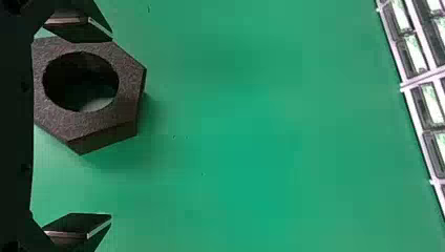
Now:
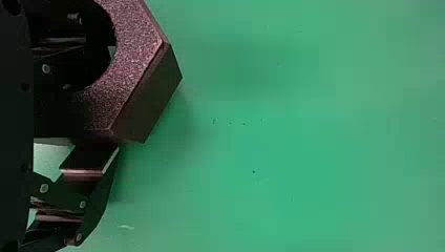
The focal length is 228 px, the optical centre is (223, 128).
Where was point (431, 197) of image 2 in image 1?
[343, 198]
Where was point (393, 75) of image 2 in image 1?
[325, 101]
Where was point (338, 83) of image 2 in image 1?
[278, 108]
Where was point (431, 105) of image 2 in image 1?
[354, 126]
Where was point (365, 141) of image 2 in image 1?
[295, 154]
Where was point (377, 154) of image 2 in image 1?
[303, 165]
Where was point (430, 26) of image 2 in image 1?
[361, 62]
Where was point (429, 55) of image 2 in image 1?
[358, 85]
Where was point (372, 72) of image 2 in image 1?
[307, 99]
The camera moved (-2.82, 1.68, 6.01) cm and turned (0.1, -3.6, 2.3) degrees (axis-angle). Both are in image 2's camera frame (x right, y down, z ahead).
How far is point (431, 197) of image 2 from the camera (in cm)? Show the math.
In image 1: (343, 198)
Lens distortion: small
With the camera's turn undone = (343, 198) rotated by (-0.1, 3.6, -2.3) degrees = (365, 196)
Parallax in x = 365 - 431 = -66 px
Pixels from centre = 365 - 223 = 142 px
Depth = (focal length * move right - pixels from centre * move ahead) / parallax = (228 * (-2.82) - 142 * 6.01) / (-66) = (-642.96 - 853.42) / (-66) = -1496.38 / (-66) = 22.7 cm
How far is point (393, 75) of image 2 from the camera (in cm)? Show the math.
In image 1: (325, 101)
Lens distortion: small
With the camera's turn undone = (325, 101) rotated by (-0.1, 3.6, -2.3) degrees = (341, 96)
Parallax in x = 341 - 393 = -52 px
Pixels from centre = 341 - 223 = 118 px
Depth = (focal length * move right - pixels from centre * move ahead) / parallax = (228 * (-2.82) - 118 * 6.01) / (-52) = (-642.96 - 709.18) / (-52) = -1352.14 / (-52) = 26.0 cm
